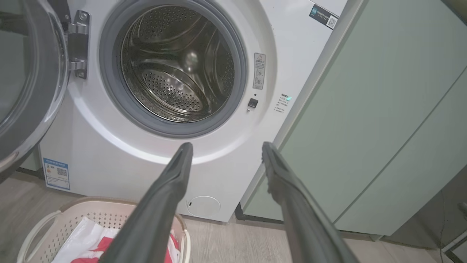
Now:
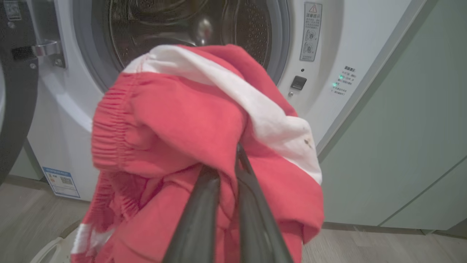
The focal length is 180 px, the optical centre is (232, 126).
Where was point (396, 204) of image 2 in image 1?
[339, 206]
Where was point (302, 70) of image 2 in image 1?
[255, 94]
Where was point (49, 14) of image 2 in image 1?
[83, 42]
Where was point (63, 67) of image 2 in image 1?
[84, 78]
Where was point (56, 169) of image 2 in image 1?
[55, 160]
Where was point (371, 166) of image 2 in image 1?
[312, 169]
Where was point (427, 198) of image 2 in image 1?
[365, 203]
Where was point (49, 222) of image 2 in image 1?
[38, 209]
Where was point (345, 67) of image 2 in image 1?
[281, 94]
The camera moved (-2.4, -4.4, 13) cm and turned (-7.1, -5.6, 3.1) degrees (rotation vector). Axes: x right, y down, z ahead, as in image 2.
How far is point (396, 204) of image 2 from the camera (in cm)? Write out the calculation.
Match in image 1: (339, 206)
Lens distortion: too large to triangulate
Depth ≈ 54.7 cm
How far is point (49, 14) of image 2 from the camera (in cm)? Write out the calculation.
Match in image 1: (83, 42)
Lens distortion: too large to triangulate
Depth ≈ 24.2 cm
